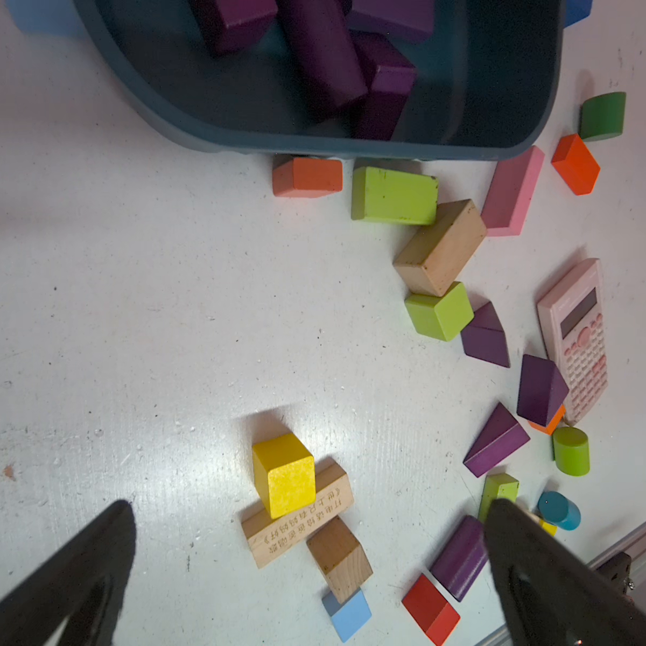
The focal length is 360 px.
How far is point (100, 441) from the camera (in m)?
0.19
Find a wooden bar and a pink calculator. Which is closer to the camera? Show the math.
Wooden bar: at (300, 525), depth: about 23.3 cm
Pink calculator: at (577, 335), depth: about 34.5 cm
Comparison: 23.3 < 34.5
Closer to the camera: wooden bar
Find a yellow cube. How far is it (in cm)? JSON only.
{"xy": [282, 475], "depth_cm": 20.4}
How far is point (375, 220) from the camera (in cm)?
22.7
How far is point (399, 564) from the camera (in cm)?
30.2
